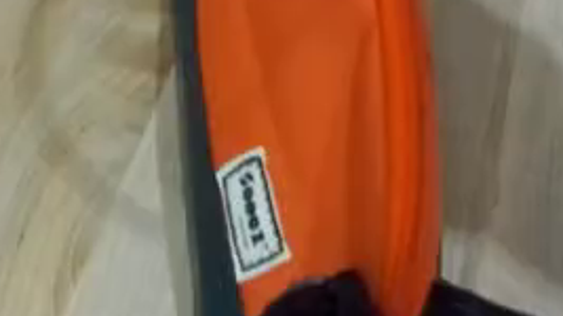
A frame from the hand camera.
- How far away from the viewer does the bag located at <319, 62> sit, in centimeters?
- Approximately 19.3 centimeters
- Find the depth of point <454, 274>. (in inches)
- Approximately 11.5 inches
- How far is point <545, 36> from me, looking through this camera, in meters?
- Approximately 0.367 meters
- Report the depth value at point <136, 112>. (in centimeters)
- Approximately 30.1 centimeters
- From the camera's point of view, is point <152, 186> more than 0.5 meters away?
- No
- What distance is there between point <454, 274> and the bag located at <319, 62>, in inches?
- Approximately 5.2 inches
